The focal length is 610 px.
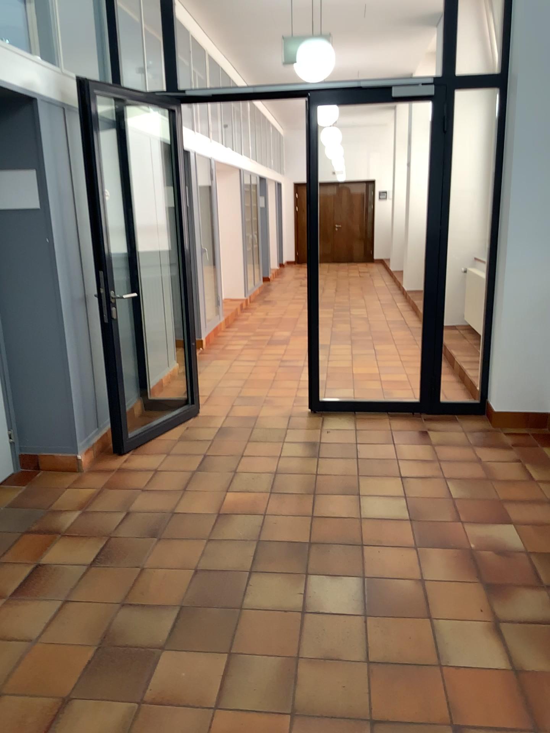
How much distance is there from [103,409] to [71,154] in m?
1.58

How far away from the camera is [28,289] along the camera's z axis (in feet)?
11.7

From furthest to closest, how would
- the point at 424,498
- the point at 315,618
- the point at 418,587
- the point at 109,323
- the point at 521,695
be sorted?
the point at 109,323 → the point at 424,498 → the point at 418,587 → the point at 315,618 → the point at 521,695

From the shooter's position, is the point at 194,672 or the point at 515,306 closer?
the point at 194,672

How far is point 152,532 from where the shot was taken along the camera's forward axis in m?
2.96

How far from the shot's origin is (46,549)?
9.29ft

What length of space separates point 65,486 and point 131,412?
1.00m

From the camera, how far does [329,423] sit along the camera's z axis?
169 inches

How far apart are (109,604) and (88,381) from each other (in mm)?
1686

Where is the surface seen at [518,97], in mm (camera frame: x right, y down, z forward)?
(1518, -1621, 3762)

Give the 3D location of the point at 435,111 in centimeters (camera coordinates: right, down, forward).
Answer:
(111, -170, 416)

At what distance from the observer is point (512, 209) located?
12.9 ft

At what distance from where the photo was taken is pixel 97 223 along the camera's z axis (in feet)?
12.0

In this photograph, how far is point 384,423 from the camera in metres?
4.28

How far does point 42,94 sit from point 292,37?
6.57 ft

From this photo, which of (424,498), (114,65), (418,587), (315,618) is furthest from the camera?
(114,65)

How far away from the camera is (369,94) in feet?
13.4

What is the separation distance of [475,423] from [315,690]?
2.63m

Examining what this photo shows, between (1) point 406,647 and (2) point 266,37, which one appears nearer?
(1) point 406,647

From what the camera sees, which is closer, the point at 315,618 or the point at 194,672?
the point at 194,672

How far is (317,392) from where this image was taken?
4.78 m

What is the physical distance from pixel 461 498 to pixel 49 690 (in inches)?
84.5

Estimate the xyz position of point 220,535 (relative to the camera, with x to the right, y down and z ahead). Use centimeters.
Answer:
(-26, 85, 292)
